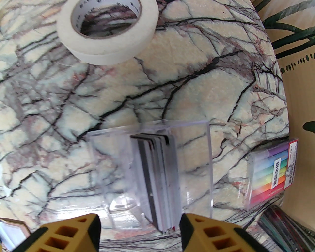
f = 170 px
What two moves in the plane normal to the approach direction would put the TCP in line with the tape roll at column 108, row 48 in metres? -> 0.035 metres left / 0.086 metres up.
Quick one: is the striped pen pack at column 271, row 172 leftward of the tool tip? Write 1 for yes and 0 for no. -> 0
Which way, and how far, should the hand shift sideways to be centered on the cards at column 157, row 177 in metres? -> 0.009 metres right.
